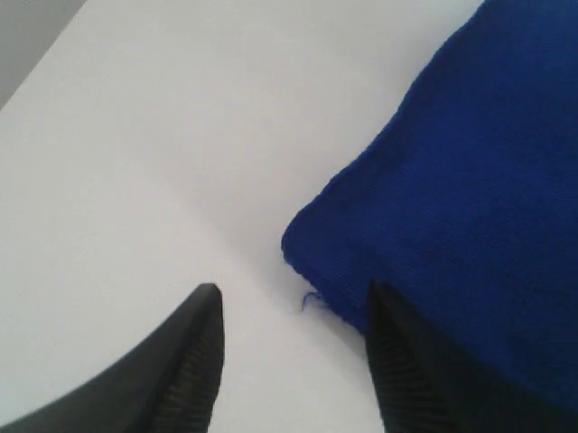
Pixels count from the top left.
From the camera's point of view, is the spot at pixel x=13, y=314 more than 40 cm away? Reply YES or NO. NO
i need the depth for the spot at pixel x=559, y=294 about 15.2 cm
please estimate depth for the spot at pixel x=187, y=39 about 27.0 cm
